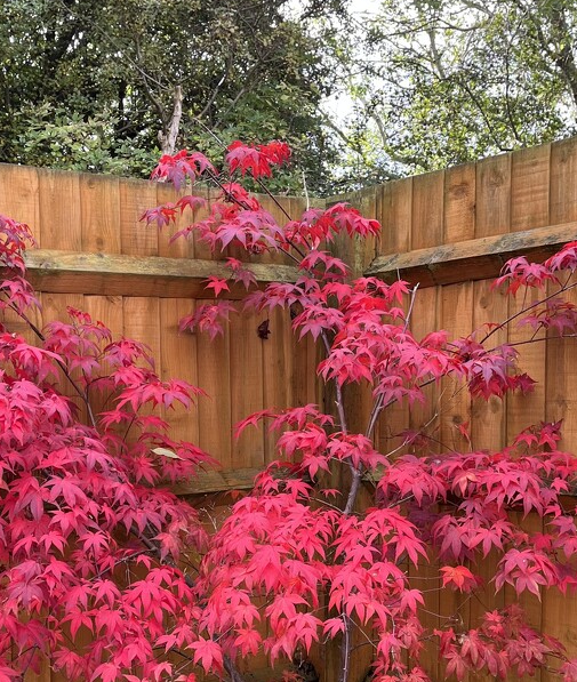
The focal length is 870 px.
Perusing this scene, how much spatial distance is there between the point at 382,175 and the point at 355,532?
818cm

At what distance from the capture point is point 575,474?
98.5 inches

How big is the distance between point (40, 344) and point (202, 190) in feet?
2.61

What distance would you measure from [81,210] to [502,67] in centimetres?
737

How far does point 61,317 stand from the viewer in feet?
8.95

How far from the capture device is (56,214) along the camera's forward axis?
2723mm

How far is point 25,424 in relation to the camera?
7.30ft

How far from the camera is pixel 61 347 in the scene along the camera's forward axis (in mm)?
2541

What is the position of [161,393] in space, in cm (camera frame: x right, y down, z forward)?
(-38, 16, 260)

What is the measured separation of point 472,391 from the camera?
2689mm

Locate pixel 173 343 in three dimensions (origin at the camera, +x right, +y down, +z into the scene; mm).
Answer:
(-397, 10, 2974)

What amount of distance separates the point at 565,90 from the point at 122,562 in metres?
7.98

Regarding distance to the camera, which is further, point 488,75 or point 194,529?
point 488,75

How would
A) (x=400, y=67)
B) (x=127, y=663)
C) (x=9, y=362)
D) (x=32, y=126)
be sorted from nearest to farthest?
(x=127, y=663), (x=9, y=362), (x=32, y=126), (x=400, y=67)

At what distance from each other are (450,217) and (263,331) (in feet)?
2.49

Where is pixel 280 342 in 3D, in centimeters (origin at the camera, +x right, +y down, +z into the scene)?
(-3, 1, 328)

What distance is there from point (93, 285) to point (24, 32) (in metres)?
6.51

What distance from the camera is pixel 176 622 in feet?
7.56

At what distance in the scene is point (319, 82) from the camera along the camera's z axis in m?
9.70

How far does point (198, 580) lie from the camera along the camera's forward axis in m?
2.33

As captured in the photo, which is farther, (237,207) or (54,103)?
(54,103)

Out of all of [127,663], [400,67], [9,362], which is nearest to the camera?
[127,663]
